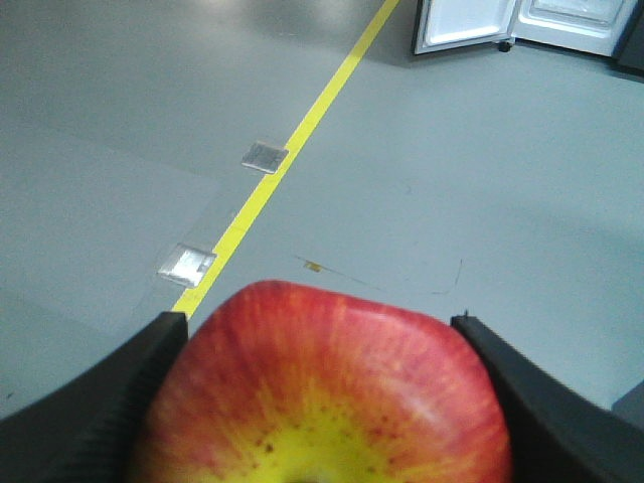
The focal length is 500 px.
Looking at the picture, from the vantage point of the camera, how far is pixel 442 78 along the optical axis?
1.85 m

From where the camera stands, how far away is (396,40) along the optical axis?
2021 millimetres

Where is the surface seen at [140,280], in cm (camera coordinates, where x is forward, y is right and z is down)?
(131.7, -47.9, 14.7)

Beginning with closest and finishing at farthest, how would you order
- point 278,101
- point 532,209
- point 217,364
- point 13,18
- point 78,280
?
point 217,364 < point 78,280 < point 532,209 < point 278,101 < point 13,18

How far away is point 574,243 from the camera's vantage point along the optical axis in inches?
53.98

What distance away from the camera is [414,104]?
5.782ft

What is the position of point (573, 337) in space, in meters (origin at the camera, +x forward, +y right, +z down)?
(1.193, 0.597, 0.269)

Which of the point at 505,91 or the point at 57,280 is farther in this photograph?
the point at 505,91

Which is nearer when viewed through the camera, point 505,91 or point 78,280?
point 78,280

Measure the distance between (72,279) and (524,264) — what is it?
119.6 centimetres

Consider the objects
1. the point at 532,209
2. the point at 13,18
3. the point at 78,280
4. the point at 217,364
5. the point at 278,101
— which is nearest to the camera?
the point at 217,364

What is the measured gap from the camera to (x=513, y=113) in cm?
172.0

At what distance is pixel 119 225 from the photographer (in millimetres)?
1434

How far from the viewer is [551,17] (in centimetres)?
191.8

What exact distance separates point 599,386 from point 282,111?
1249mm

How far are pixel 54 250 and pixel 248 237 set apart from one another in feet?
1.74

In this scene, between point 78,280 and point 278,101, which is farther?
point 278,101

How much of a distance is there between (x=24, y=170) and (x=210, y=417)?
1773mm

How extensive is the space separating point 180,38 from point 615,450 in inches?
88.14

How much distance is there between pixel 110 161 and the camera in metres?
1.61

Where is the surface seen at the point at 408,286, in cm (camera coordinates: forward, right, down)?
(128.9, 22.3, 16.0)

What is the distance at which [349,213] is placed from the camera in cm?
144.8

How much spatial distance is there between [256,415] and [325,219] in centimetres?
135.0
